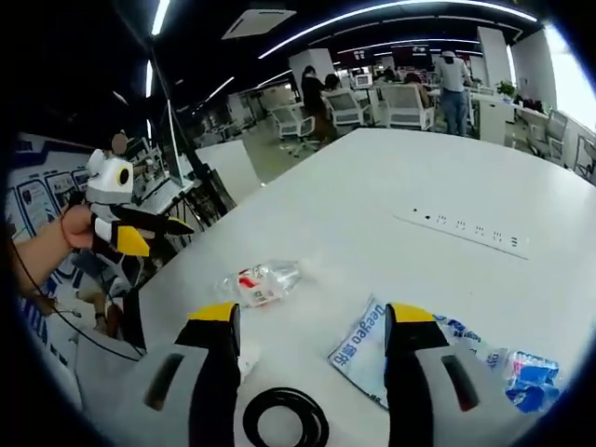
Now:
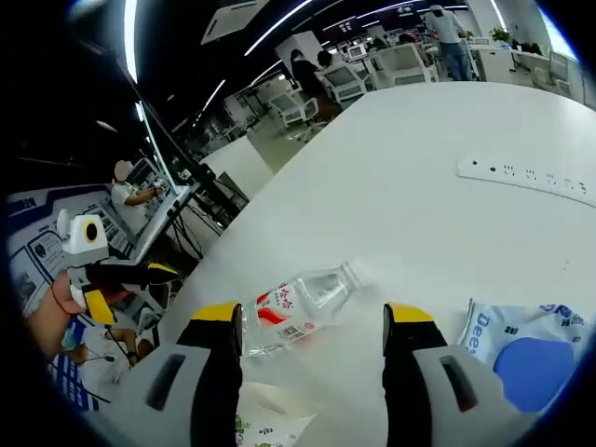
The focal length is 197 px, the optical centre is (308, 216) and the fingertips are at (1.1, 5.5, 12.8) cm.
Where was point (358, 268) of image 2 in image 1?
[309, 266]
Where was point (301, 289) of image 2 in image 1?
[269, 270]
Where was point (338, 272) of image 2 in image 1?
[294, 264]
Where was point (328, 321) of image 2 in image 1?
[283, 295]
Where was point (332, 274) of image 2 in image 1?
[290, 264]
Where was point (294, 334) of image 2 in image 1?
[260, 297]
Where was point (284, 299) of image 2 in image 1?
[258, 273]
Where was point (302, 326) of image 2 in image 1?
[266, 293]
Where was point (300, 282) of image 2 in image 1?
[269, 267]
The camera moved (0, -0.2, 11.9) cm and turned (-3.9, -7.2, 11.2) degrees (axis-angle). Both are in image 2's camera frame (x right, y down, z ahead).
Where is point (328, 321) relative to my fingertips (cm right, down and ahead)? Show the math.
Match in image 1: (283, 295)
Lens distortion: too large to triangulate
Estimated depth ≈ 17.9 cm
Right of the camera ≈ 2.0 cm
Down from the camera ≈ 10.7 cm
Offset = (right, down, depth) − fingertips = (2.0, 10.7, 17.9) − (1.1, 5.5, 12.8) = (0.9, 5.2, 5.1) cm
Would the fingertips close on that exact spot? no
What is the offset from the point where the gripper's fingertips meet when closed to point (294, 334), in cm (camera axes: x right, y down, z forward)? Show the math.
Match in image 1: (260, 297)
Lens distortion: too large to triangulate
Estimated depth ≈ 16.2 cm
Right of the camera ≈ -1.3 cm
Down from the camera ≈ 11.2 cm
Offset = (right, down, depth) − fingertips = (-1.3, 11.2, 16.2) − (1.1, 5.5, 12.8) = (-2.4, 5.7, 3.4) cm
Would the fingertips close on that exact spot? no
